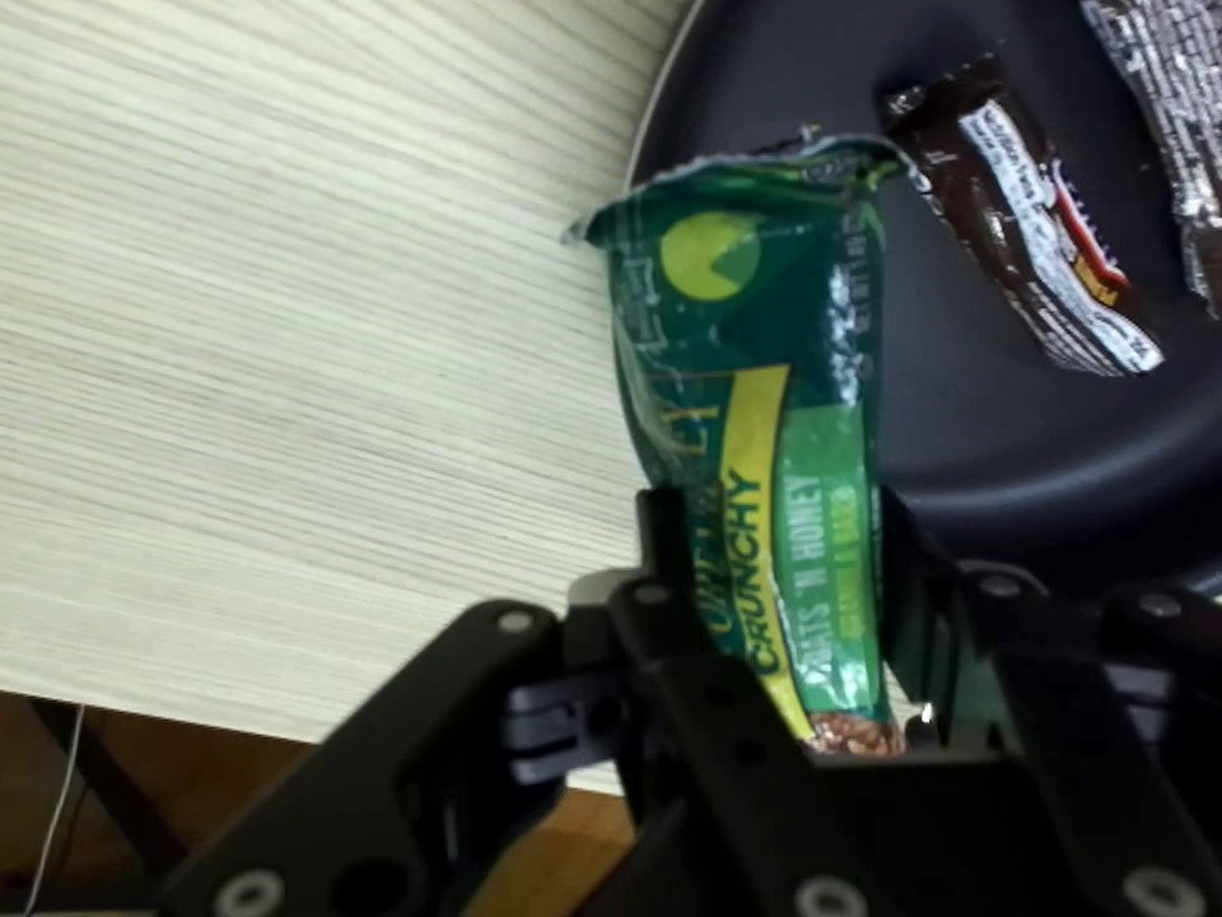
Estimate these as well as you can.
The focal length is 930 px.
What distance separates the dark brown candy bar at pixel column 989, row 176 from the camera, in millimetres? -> 252 millimetres
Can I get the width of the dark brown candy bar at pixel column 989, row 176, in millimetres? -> 34 millimetres
